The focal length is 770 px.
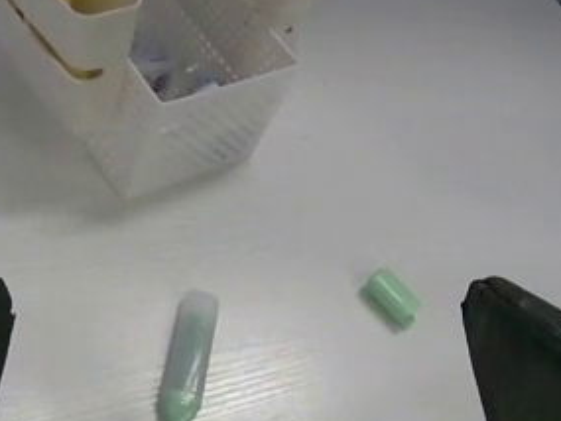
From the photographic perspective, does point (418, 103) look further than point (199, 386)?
Yes

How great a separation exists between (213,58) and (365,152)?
0.516 feet

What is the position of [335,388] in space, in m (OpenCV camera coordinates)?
(0.036, 0.116, 0.505)

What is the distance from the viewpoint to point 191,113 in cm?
48.1

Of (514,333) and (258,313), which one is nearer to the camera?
(514,333)

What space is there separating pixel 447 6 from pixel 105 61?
0.514m

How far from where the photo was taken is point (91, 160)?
54.1 cm

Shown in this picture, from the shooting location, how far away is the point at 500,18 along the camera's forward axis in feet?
2.887

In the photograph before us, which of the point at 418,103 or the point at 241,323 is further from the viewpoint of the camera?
the point at 418,103

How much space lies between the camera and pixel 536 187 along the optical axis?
71.4 centimetres

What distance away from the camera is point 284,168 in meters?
0.608

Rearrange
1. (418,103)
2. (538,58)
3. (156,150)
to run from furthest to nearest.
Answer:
(538,58), (418,103), (156,150)

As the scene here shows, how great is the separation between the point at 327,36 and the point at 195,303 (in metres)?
0.342

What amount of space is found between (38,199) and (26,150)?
1.67 inches

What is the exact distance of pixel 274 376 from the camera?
492mm

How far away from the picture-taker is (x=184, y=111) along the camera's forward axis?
47.4 cm

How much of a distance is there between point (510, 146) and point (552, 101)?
115mm

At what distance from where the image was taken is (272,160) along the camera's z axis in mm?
608

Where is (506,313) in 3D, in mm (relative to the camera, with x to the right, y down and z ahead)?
(38, 17, 129)

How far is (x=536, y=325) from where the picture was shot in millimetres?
115

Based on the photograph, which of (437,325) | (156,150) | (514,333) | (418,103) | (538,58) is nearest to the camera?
(514,333)

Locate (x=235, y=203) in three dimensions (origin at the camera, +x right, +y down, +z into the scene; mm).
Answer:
(-33, -5, 566)

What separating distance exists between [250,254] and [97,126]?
139mm
